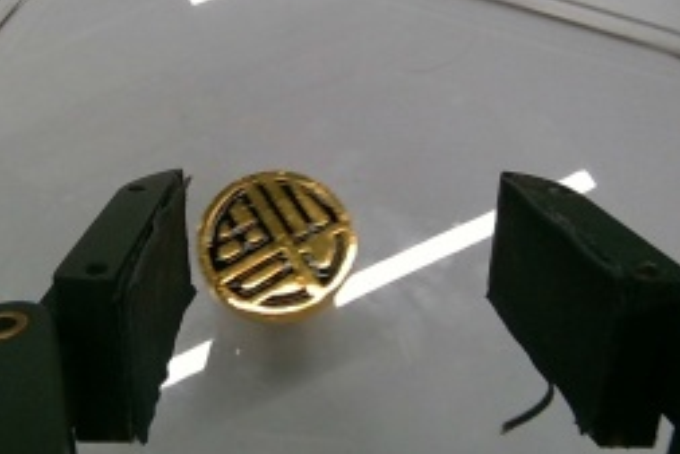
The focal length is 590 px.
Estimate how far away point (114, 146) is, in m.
0.175
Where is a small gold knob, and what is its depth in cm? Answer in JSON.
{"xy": [278, 245], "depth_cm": 12.4}
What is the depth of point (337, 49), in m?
0.191
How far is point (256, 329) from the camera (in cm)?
14.9
